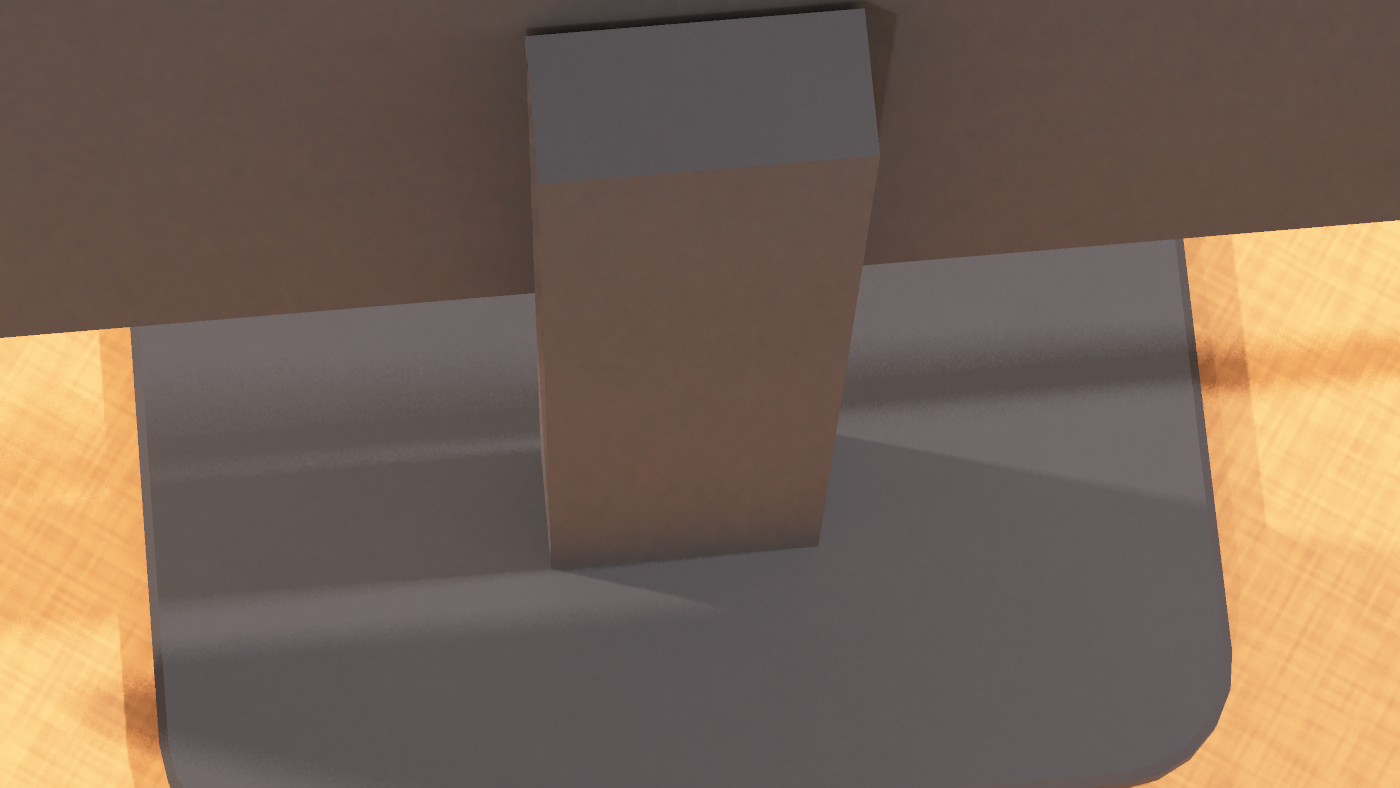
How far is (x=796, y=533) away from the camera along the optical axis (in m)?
1.18

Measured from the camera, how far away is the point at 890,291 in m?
1.21

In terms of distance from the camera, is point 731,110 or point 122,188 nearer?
point 731,110

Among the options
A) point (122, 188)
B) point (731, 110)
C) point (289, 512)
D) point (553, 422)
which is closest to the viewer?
point (731, 110)

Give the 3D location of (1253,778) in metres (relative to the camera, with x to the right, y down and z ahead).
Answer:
(0.114, 0.079, 1.194)

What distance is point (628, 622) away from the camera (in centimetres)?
119.0

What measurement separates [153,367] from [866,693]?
6.37 inches

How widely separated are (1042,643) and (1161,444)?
0.05m

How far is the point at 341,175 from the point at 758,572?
0.21m

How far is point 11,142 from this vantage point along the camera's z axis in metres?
0.97

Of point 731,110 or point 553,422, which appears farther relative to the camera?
point 553,422

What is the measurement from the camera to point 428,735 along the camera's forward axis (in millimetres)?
1183

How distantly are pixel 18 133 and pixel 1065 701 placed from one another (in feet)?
1.01

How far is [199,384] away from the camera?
120.2cm

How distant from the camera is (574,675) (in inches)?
46.73

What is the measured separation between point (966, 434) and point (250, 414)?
0.485ft

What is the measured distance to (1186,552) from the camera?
1.20 metres

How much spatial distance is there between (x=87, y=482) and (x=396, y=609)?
7.2cm

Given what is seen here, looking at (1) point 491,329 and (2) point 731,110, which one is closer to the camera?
(2) point 731,110

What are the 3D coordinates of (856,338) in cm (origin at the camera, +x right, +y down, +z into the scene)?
(3.2, -1.2, 120.6)

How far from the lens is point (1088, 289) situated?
3.970 ft

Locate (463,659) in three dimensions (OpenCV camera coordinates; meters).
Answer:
(-0.048, 0.054, 1.188)

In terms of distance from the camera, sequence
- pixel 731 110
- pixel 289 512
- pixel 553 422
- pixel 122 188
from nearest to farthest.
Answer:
pixel 731 110 < pixel 122 188 < pixel 553 422 < pixel 289 512
